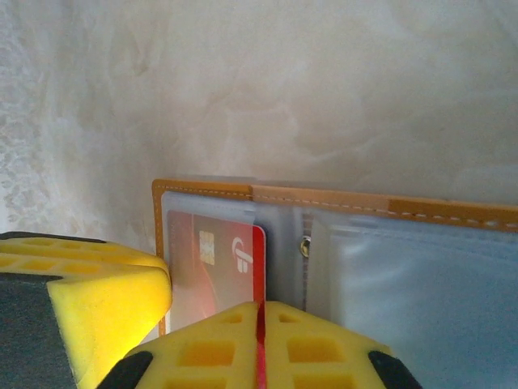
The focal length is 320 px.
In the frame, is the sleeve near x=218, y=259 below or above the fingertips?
The sleeve near x=218, y=259 appears above the fingertips in the frame.
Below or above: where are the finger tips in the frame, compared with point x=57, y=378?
The finger tips appear above point x=57, y=378 in the frame.
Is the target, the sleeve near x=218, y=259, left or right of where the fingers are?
Looks like left.
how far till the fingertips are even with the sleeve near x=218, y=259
2.3 cm along the approach axis.
